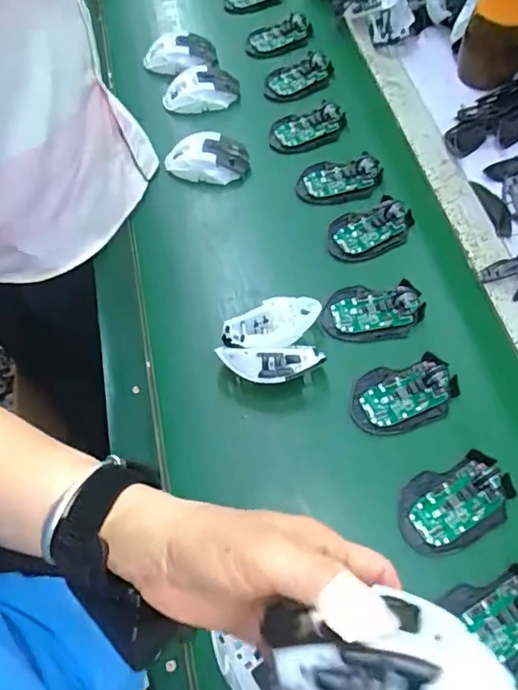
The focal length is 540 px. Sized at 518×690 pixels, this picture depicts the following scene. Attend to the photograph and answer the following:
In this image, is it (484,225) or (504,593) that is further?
(484,225)

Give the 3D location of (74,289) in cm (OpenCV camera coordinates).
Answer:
(-22.8, -6.8, 67.3)

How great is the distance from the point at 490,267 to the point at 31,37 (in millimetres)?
545

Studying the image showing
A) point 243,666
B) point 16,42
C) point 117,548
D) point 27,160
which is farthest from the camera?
point 27,160

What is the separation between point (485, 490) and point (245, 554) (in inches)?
14.77

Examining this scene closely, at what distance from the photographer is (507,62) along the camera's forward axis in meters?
0.79

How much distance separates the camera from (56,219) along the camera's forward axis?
2.068 feet

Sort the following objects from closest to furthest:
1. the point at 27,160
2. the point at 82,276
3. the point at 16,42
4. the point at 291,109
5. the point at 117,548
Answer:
1. the point at 117,548
2. the point at 16,42
3. the point at 27,160
4. the point at 82,276
5. the point at 291,109

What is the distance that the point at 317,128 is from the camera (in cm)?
78.9

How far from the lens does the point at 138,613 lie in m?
0.28

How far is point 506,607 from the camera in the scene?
0.47m

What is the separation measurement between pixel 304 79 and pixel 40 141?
45.2cm

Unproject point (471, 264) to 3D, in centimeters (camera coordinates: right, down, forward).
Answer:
(26.3, -10.0, 67.3)

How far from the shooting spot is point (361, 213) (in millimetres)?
698

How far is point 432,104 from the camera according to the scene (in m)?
0.81

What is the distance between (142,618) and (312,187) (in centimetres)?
58.6

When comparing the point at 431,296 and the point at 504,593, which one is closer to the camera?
the point at 504,593

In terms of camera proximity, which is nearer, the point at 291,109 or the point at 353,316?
the point at 353,316

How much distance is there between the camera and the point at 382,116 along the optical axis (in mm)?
808

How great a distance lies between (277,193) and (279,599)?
1.930 ft

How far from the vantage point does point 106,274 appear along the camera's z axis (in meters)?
0.68

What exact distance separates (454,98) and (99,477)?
0.78 metres

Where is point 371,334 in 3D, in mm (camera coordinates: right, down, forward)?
(128, -12, 620)
